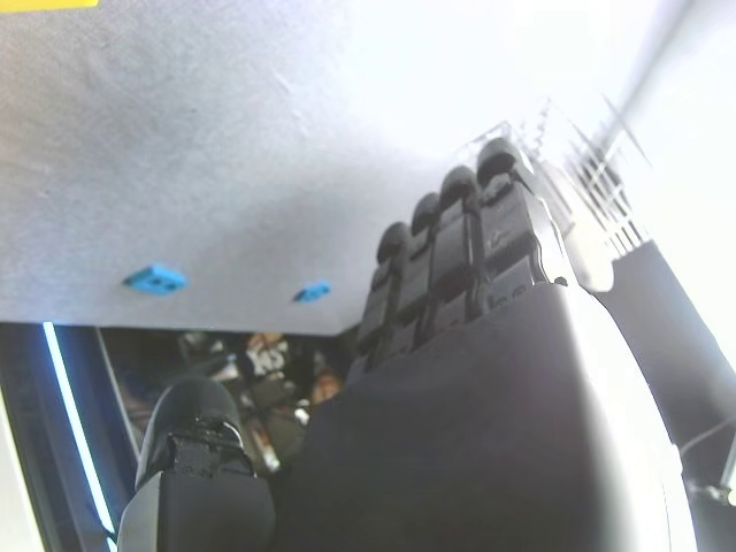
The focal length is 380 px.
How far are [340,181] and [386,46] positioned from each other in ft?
0.395

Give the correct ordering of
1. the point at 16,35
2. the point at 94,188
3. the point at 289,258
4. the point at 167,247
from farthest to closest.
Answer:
the point at 289,258, the point at 167,247, the point at 94,188, the point at 16,35

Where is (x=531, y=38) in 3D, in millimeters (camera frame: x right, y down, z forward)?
(98, -181, 266)

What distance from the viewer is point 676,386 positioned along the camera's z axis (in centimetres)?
62.0

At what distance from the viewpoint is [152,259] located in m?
0.295

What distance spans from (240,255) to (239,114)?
0.563 feet

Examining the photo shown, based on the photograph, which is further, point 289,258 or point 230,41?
point 289,258

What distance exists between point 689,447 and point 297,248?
0.677m

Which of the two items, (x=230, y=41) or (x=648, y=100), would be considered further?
(x=648, y=100)

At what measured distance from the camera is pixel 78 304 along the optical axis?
30.2cm

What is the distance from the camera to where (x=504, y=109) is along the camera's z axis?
0.336 m

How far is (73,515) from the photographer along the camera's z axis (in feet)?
1.396

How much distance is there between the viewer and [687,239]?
1.691 ft

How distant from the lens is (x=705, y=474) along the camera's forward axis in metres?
0.567

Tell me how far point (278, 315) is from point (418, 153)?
357 mm

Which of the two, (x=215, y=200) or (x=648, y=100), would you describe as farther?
(x=648, y=100)

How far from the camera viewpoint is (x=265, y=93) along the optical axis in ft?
0.668

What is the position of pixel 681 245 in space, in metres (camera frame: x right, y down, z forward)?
(0.404, -0.068, 0.527)

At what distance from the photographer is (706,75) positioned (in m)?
0.360

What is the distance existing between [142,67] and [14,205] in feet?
0.351

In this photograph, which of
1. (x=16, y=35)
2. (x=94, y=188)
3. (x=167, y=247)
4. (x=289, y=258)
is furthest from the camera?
(x=289, y=258)

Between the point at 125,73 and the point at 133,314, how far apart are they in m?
0.269

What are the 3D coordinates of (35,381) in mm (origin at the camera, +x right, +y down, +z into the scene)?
(-450, 110, 464)
